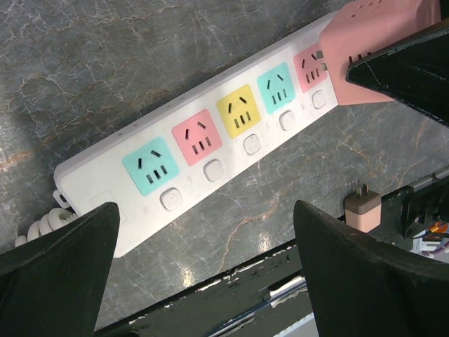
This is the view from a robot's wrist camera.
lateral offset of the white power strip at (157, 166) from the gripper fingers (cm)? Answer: It comes to 3.6cm left.
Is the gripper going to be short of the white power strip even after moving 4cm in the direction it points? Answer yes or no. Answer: yes
